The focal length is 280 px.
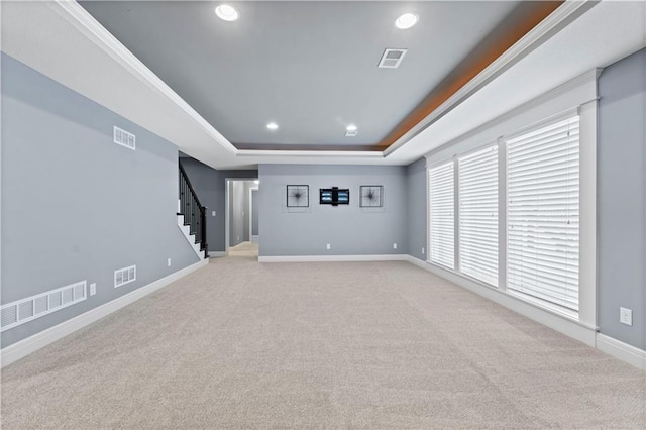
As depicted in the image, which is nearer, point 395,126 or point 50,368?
point 50,368

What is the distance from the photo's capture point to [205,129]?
14.5ft

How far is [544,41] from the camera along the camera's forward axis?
2117 millimetres

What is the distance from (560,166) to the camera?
284cm

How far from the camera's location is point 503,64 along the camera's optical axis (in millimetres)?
2529

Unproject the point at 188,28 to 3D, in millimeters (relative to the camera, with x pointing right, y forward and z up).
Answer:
(-1143, 2338, 1580)

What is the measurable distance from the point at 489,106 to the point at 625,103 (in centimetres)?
124

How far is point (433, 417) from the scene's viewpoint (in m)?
1.66

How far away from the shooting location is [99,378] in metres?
2.05

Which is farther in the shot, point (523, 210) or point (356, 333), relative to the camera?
point (523, 210)

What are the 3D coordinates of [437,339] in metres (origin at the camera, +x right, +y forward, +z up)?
(1.11, 2.68, -1.21)

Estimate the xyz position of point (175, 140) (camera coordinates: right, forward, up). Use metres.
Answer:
(-2.65, 4.95, 1.33)

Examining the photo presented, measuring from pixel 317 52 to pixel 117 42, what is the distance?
68.3 inches

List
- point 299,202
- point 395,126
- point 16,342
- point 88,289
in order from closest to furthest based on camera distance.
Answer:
1. point 16,342
2. point 88,289
3. point 395,126
4. point 299,202

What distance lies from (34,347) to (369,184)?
6487mm

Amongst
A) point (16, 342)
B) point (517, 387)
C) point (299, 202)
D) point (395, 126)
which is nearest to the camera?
point (517, 387)

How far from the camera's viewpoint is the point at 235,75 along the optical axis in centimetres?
314

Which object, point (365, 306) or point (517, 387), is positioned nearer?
point (517, 387)

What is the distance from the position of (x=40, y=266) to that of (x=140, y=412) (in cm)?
188

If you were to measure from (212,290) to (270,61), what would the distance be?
3.48m

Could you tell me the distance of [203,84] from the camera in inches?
132

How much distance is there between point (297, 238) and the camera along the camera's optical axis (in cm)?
723

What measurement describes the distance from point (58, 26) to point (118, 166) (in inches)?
79.1
